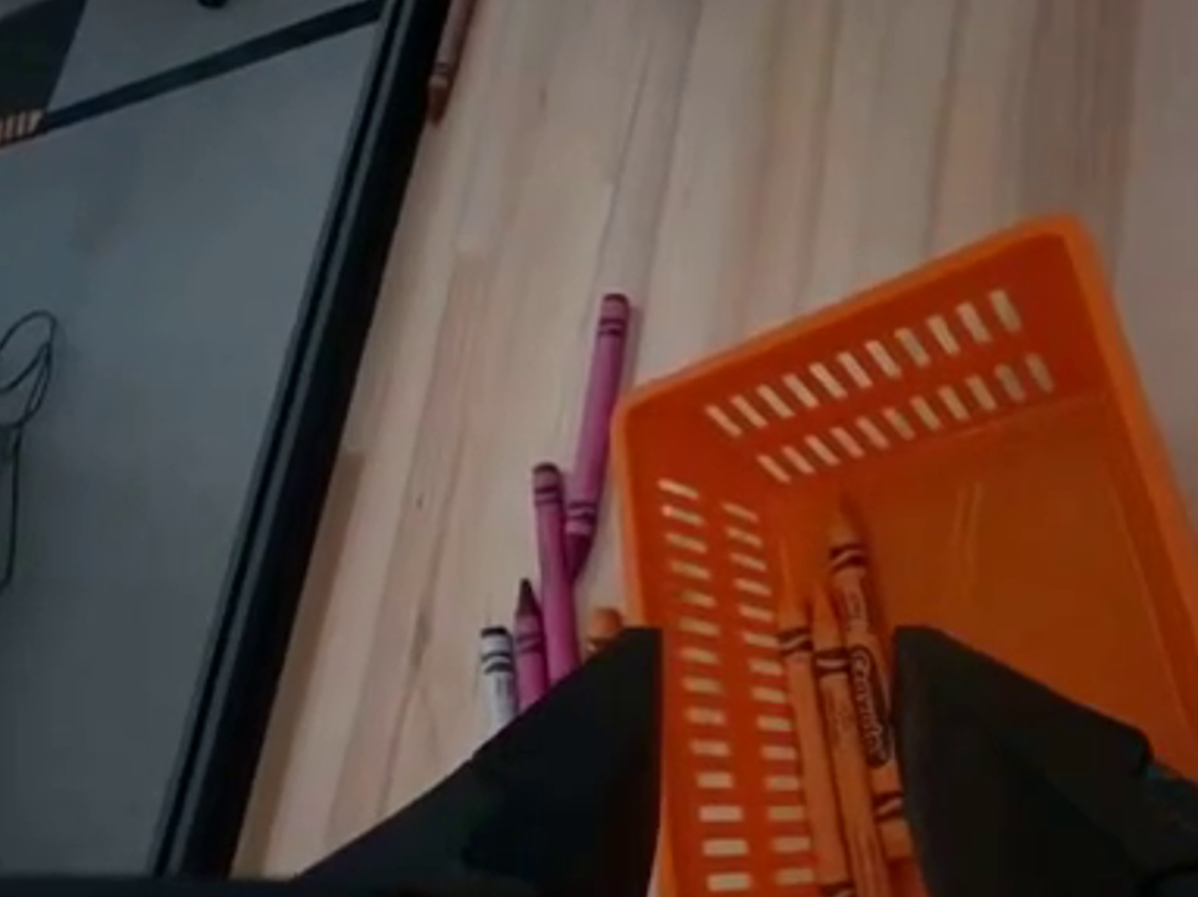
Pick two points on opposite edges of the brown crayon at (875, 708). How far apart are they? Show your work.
Real size ~ 8.5 cm
Edge pixels: (836, 511), (905, 858)
Size in the image = sqrt((905 - 836)**2 + (858 - 511)**2) = 354 px
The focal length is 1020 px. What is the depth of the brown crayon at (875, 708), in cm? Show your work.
Depth = focal length * real size / size in the image = 1020 * 8.5 / 354 = 24.5 cm
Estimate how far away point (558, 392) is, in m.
0.332
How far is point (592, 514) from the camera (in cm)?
30.6
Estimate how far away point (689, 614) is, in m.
0.235
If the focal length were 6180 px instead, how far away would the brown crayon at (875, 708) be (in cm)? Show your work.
Depth = focal length * real size / size in the image = 6180 * 8.5 / 354 = 148.4 cm
